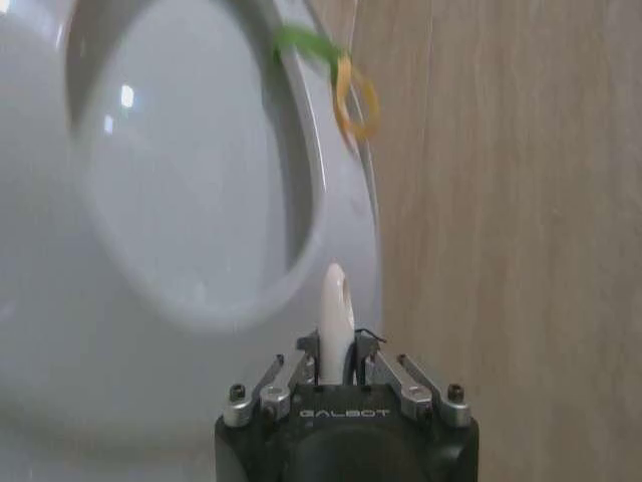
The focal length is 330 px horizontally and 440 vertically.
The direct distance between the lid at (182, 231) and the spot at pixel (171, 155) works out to 5cm.
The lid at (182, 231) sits 29cm from the camera.
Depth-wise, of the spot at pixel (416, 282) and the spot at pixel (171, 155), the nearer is the spot at pixel (171, 155).
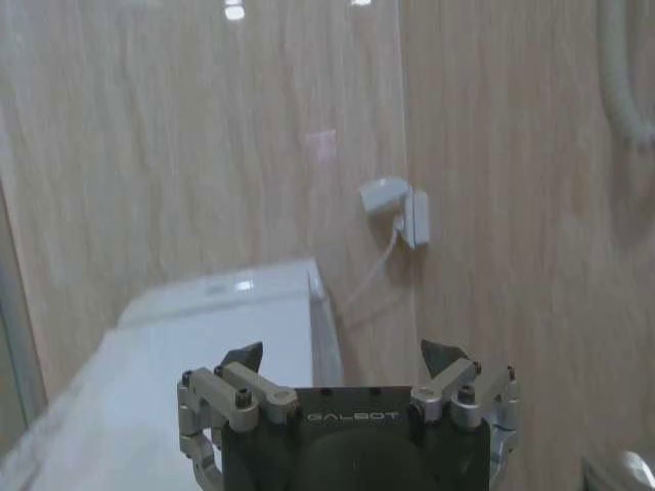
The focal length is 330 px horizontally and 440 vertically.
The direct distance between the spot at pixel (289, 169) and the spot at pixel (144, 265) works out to 41cm.
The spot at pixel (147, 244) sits 82cm from the camera.
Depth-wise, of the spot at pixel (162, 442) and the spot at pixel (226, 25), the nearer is the spot at pixel (162, 442).
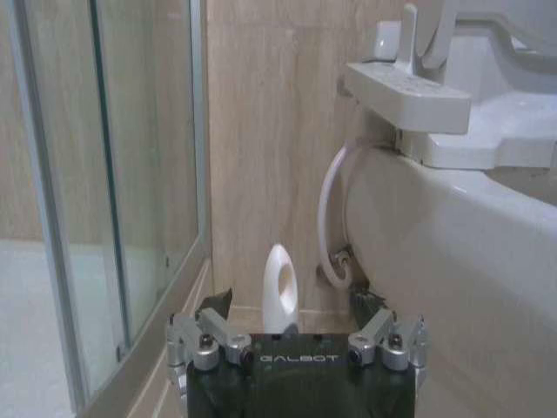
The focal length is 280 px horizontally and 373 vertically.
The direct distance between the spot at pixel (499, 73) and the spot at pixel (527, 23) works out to 5cm.
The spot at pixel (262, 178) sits 70cm from the camera.
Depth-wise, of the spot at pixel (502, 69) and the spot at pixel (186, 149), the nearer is the spot at pixel (502, 69).
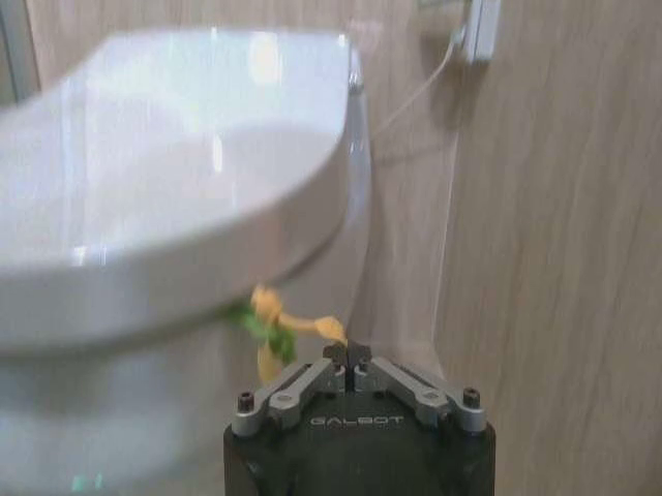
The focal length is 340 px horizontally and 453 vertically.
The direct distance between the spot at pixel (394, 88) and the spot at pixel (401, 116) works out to 5cm.
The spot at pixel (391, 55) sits 72cm from the camera.
